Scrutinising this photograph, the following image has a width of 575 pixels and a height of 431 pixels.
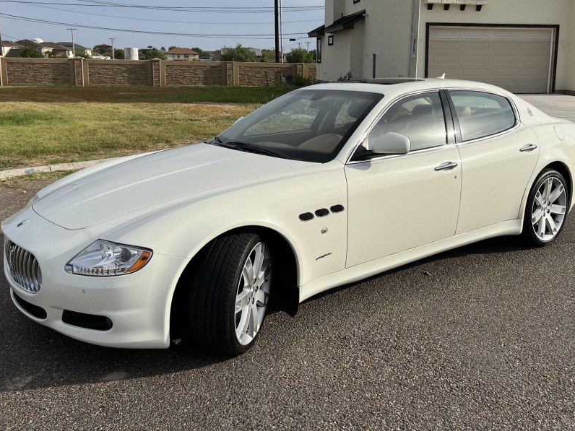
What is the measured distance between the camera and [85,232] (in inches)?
123

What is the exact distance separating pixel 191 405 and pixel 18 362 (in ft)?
3.65

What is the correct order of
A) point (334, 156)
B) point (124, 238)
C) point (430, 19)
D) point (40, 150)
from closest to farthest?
1. point (124, 238)
2. point (334, 156)
3. point (40, 150)
4. point (430, 19)

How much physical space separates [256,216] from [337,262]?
0.74 metres

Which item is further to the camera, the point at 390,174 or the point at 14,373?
the point at 390,174

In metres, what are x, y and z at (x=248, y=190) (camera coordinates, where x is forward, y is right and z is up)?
(3.41, -0.23, 0.15)

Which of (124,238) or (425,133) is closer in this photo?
(124,238)

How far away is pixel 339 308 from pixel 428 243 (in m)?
0.86

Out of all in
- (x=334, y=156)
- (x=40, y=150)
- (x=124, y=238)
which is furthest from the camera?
(x=40, y=150)

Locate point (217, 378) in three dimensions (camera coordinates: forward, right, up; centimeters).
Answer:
(316, -38, -88)

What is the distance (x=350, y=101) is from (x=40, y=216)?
234 cm

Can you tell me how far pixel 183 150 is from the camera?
4.58m

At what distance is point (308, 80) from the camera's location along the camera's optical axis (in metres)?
37.2

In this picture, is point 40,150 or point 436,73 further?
point 436,73

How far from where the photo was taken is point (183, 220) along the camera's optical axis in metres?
3.13

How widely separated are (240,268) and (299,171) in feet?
2.70

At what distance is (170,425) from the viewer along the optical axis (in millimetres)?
2760

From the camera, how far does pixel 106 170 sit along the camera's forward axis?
14.3 feet

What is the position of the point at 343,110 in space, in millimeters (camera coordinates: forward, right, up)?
(4402, 424, 798)

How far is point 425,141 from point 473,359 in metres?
1.70

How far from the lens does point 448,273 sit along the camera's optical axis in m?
4.71

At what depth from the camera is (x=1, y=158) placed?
31.5 ft

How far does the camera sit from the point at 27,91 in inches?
1276
